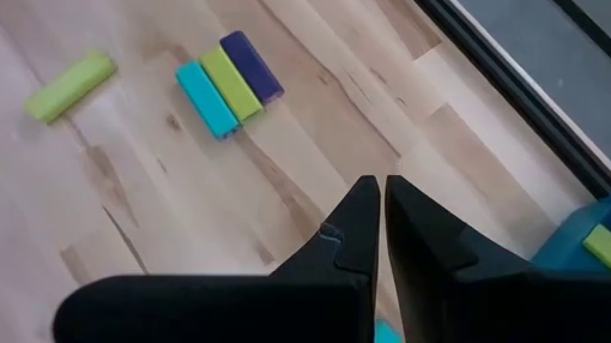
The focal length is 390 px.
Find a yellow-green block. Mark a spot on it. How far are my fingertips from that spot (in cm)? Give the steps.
Where the fingertips would meet: pixel (389, 195), depth ~ 10.9 cm
Yellow-green block: pixel (46, 106), depth ~ 33.4 cm
Ahead = object depth - fingertip depth = 33.4 - 10.9 = 22.5 cm
Right of the fingertips ~ -27.5 cm
Down from the fingertips ~ -3.8 cm
Straight-line distance = sqrt(ahead**2 + right**2 + down**2) = sqrt(22.5**2 + (-27.5)**2 + (-3.8)**2) = 35.7 cm
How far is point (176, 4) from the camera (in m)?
0.39
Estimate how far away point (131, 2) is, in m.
0.39
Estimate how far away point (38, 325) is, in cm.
29.2
